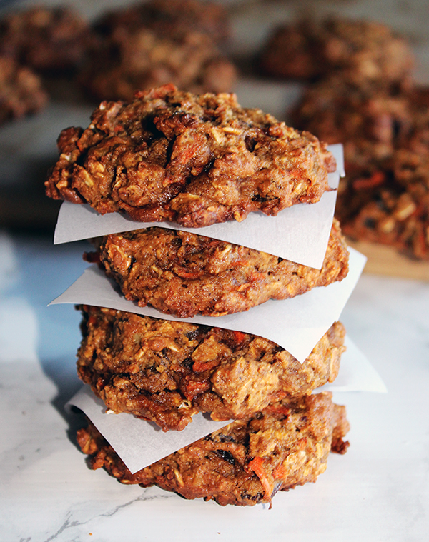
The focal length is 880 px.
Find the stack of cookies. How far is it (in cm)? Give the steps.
Location: (206, 285)
Opposite edges: (166, 85), (243, 502)
Apparent span = √((243 - 166)² + (502 - 85)²) = 424 px
Physical span ≈ 11.7 cm
Depth = focal length · physical span / apparent span = 880 · 11.7 / 424 = 24.3 cm
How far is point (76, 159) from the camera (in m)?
0.249
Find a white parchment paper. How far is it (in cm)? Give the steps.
Location: (161, 444)
Opposite edges: (106, 438), (378, 375)
Apparent span = √((378 - 106)² + (438 - 375)²) = 279 px
Physical span ≈ 8.0 cm
Depth = focal length · physical span / apparent span = 880 · 8.0 / 279 = 25.2 cm
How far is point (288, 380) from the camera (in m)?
0.246
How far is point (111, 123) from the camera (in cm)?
24.8
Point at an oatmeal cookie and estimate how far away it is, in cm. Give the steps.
Location: (189, 160)
Opposite edges: (60, 158), (334, 164)
Apparent span = √((334 - 60)² + (164 - 158)²) = 274 px
Physical span ≈ 7.3 cm
Depth = focal length · physical span / apparent span = 880 · 7.3 / 274 = 23.4 cm
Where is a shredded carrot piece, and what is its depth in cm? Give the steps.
Location: (261, 475)
Opposite edges: (254, 458), (270, 501)
Apparent span = √((270 - 254)² + (501 - 458)²) = 46 px
Physical span ≈ 1.3 cm
Depth = focal length · physical span / apparent span = 880 · 1.3 / 46 = 24.9 cm
